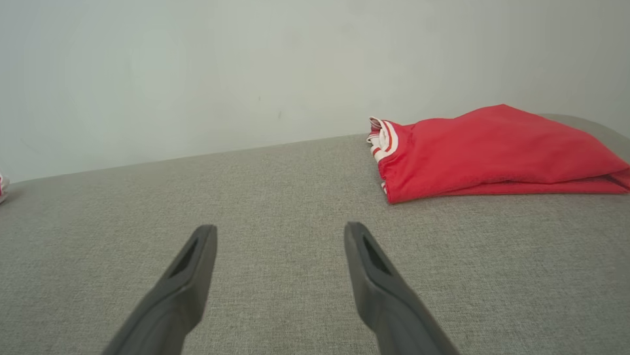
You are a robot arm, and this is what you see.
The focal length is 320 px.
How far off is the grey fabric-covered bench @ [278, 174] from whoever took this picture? 36.3 centimeters.
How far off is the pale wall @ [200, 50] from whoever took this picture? 54.8 centimeters.
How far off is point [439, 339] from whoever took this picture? 6.7 centimeters.
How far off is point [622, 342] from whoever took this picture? 17.2 centimeters.
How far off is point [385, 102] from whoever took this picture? 58.7 centimeters.
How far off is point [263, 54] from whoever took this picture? 55.2 centimeters.
